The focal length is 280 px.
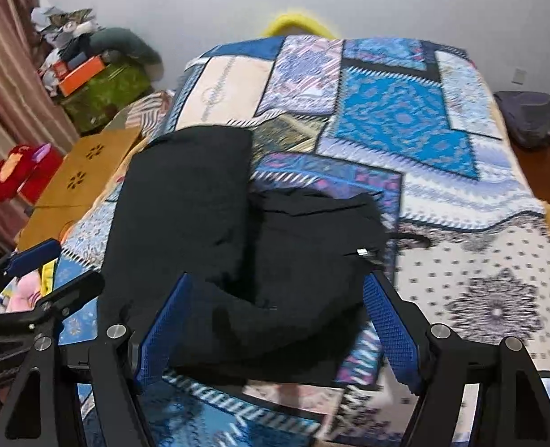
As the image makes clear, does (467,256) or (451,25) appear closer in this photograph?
(467,256)

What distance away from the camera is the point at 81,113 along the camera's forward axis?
1280 mm

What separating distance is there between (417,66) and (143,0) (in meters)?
1.53

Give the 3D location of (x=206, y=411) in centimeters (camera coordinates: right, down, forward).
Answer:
(-6.1, 17.1, 20.2)

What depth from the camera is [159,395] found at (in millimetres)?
217

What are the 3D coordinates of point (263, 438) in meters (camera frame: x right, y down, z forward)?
(-0.009, 0.177, 0.176)

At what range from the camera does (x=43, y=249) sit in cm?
17.1

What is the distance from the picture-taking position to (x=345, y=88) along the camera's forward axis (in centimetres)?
50.1

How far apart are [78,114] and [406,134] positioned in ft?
5.78

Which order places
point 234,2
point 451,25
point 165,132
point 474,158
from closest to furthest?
point 474,158, point 165,132, point 451,25, point 234,2

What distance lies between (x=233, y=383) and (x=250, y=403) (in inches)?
1.01

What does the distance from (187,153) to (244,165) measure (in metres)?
0.06

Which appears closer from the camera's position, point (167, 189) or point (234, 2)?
point (167, 189)

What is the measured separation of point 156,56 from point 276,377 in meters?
1.79

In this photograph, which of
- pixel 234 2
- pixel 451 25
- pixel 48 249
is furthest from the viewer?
pixel 234 2

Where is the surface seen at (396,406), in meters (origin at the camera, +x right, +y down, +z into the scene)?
(0.092, 0.142, 0.164)

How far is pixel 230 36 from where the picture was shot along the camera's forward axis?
4.037 feet

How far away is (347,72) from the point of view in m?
0.51

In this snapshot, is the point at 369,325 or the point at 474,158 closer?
the point at 369,325

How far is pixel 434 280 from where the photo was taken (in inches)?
10.05

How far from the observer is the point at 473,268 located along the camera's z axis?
0.24 metres

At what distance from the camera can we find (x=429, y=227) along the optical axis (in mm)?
303

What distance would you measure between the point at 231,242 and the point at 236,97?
0.43m
